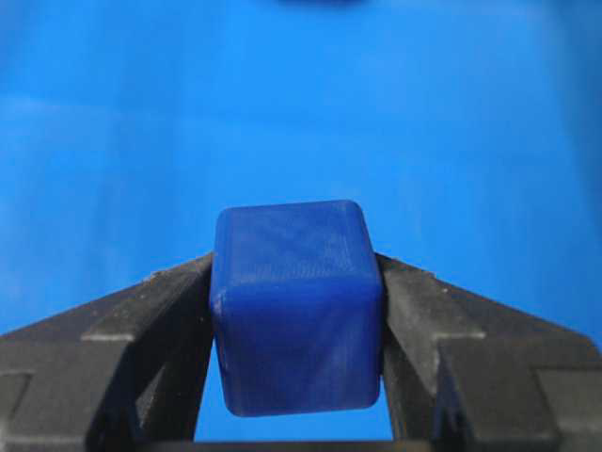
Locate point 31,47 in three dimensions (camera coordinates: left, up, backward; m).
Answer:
(0.240, 0.169, -0.552)

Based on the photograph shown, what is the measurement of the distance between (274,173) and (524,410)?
444mm

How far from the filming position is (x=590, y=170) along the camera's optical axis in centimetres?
54.5

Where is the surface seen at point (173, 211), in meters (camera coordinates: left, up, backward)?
(0.098, 0.018, -0.485)

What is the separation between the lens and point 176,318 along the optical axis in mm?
107

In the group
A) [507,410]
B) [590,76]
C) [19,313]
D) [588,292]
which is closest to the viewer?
[507,410]

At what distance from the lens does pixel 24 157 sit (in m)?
0.494

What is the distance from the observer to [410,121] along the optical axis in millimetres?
555

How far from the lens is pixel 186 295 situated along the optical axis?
115 mm

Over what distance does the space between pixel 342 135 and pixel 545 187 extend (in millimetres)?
182

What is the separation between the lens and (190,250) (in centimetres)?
47.0

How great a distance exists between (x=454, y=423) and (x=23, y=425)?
5.6 cm

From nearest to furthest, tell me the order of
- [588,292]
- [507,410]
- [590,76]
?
[507,410] → [588,292] → [590,76]

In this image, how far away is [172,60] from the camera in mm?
563

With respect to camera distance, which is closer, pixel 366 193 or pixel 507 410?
pixel 507 410

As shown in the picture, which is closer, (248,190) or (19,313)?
(19,313)

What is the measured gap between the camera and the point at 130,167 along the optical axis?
50.1 centimetres

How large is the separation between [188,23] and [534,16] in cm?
35.5

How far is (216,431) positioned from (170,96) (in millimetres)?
293

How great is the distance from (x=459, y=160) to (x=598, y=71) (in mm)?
195

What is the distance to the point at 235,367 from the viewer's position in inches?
5.13

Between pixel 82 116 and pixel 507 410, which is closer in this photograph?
pixel 507 410

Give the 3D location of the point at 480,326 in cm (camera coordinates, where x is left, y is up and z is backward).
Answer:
(-2.8, -1.4, -9.3)
